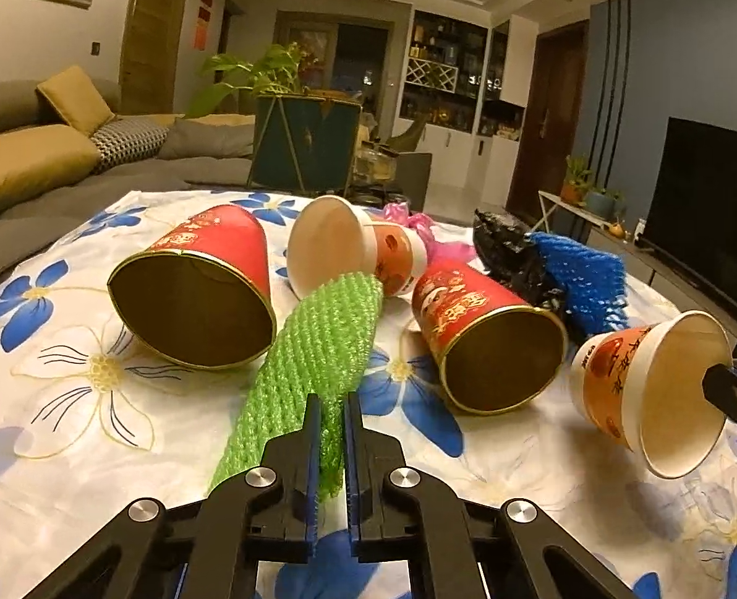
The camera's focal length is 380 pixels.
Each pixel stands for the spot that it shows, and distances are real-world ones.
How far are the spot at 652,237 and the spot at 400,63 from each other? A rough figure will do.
Approximately 13 ft
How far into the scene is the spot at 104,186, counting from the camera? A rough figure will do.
Approximately 3 ft
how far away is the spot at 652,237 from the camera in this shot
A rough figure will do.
Approximately 6 ft
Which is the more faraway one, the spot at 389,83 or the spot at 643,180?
The spot at 389,83
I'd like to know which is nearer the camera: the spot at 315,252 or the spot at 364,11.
The spot at 315,252
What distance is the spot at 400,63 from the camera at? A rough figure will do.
Approximately 14 ft
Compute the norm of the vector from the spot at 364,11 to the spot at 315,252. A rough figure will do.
Approximately 17 ft
